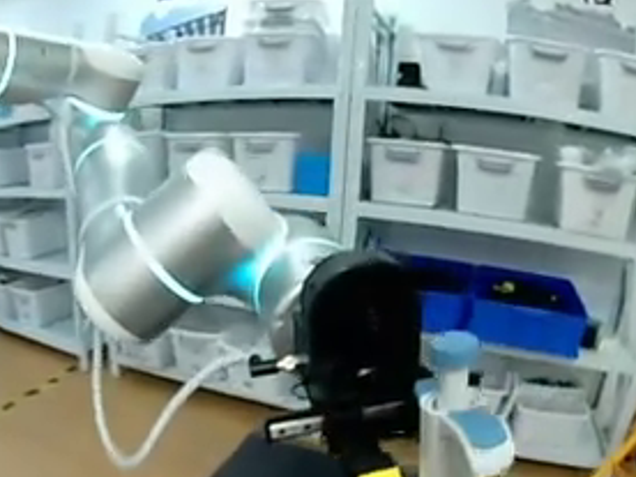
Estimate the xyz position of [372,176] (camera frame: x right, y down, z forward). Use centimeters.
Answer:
(19.2, -22.7, 174.1)

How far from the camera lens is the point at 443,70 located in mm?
1633

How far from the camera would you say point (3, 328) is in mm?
2808

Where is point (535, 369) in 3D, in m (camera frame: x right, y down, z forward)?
(0.955, 0.549, 1.921)

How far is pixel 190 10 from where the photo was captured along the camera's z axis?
2433mm

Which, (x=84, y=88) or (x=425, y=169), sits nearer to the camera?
(x=84, y=88)

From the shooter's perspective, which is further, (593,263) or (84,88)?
(593,263)

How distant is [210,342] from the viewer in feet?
6.540

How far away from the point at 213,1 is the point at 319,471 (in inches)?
98.18

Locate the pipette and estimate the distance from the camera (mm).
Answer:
[448,475], 164 mm

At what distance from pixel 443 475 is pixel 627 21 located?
2.296m

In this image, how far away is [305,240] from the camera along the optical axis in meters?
0.424

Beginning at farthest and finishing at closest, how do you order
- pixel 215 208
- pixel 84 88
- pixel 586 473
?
pixel 586 473
pixel 84 88
pixel 215 208

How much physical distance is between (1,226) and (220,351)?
1708 mm

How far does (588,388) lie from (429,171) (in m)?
1.259

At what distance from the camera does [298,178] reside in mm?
1866

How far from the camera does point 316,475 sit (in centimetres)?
52.9

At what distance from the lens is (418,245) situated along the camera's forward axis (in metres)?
2.231
